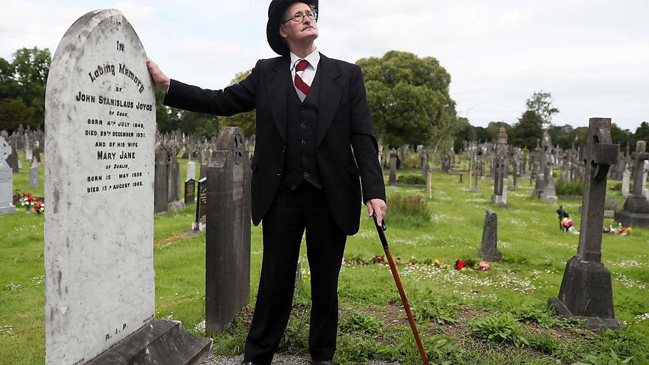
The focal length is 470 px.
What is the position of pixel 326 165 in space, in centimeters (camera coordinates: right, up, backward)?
(1, 10, -287)

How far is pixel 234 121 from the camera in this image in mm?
39781

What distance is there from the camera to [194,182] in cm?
1362

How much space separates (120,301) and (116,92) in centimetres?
119

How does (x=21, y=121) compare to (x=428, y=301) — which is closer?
(x=428, y=301)

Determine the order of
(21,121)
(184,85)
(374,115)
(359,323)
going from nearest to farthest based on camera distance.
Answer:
(184,85) < (359,323) < (374,115) < (21,121)

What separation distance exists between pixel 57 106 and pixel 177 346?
1.68 metres

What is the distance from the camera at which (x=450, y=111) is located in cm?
3684

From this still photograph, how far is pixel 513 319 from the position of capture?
13.7 ft

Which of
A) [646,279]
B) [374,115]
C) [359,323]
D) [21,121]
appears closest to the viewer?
[359,323]

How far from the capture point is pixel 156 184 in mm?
12195

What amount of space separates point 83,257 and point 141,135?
0.79 metres

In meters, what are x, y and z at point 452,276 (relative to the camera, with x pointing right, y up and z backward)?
(1.96, -1.45, -7.16)

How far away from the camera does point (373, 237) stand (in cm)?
1012

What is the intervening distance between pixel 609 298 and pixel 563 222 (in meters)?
6.80

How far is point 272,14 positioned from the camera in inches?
116

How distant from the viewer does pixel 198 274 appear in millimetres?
6816

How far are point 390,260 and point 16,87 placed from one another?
61.0 meters

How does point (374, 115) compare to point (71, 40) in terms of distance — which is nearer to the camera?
point (71, 40)

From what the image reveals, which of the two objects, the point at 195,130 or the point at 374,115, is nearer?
the point at 374,115

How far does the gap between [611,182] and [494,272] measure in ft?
70.7

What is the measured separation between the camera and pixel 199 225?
10.1m

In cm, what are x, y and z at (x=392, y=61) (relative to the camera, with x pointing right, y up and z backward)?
(493, 874, -3369)
